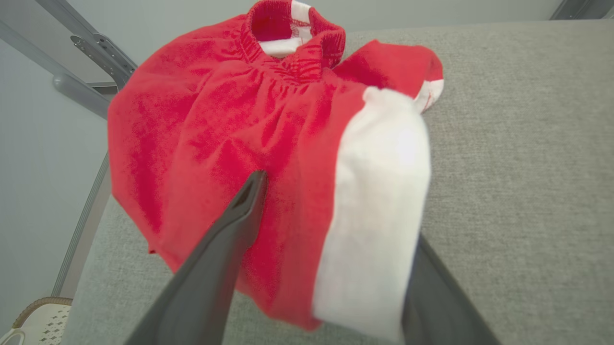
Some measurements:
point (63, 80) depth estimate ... 39.4 centimeters
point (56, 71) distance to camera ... 39.2 centimeters
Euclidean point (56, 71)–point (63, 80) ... 2.0 centimeters
